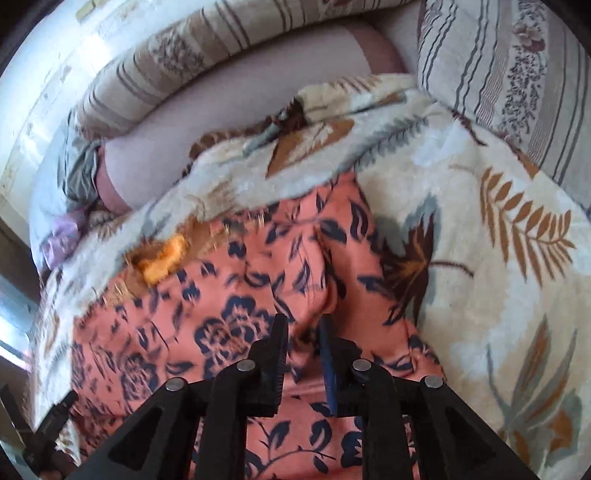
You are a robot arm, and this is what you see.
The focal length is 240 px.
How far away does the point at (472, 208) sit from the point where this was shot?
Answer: 15.9 cm
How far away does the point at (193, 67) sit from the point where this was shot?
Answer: 30.1 cm
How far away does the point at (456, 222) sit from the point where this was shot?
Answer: 15.9 cm
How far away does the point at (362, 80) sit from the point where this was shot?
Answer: 33.2 cm
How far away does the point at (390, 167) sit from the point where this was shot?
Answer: 23.6 cm
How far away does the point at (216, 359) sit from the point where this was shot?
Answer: 15.7 cm
